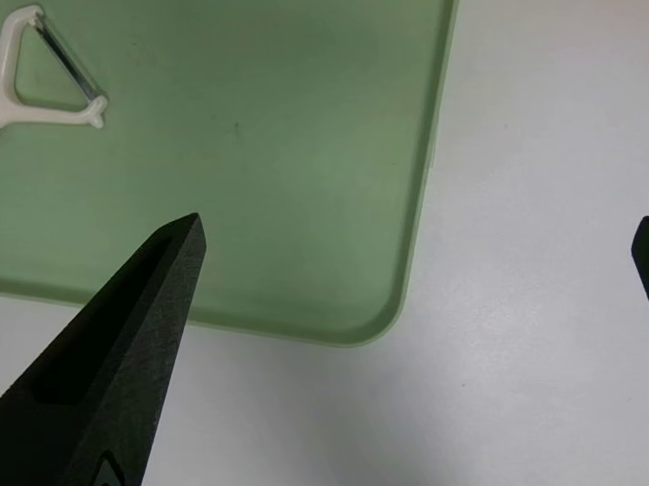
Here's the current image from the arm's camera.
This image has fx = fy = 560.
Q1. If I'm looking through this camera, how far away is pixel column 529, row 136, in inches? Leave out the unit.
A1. 12.5

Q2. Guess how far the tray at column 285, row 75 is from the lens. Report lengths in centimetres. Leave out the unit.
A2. 31.8

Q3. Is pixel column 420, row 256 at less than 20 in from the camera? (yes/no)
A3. yes

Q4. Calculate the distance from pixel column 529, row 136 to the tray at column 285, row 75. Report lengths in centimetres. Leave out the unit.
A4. 14.2

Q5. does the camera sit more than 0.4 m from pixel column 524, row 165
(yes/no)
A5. no

